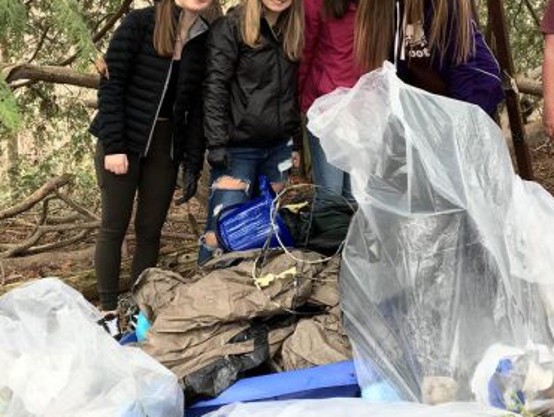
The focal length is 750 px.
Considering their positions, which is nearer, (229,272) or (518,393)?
(518,393)

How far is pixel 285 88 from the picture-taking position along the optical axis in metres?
3.03

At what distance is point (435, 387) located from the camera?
218 cm

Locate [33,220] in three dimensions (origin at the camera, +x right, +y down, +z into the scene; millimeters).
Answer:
(-1722, 82, 5391)

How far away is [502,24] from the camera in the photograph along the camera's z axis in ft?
12.3

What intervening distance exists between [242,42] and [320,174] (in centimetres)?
63

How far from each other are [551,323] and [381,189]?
2.10ft

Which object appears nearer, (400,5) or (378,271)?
(378,271)

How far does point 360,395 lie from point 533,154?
4.16 m

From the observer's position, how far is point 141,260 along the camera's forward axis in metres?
3.26

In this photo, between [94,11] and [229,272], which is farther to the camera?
[94,11]

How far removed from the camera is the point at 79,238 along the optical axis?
4723 mm

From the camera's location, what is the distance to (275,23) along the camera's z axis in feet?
9.86

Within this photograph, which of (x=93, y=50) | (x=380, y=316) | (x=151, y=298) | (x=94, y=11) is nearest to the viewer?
(x=93, y=50)

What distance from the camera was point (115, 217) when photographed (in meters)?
3.07

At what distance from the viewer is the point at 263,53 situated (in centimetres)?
300

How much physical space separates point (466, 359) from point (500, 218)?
44 cm

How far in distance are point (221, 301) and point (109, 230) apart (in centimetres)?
78

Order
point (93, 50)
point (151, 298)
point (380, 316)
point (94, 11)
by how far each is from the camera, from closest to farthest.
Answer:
point (93, 50), point (380, 316), point (151, 298), point (94, 11)

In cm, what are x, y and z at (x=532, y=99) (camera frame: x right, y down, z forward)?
(201, -86, 586)

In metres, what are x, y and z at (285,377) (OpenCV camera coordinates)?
(0.03, 0.51, 2.32)

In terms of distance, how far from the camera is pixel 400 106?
2391 millimetres

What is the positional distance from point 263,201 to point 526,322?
3.77 ft
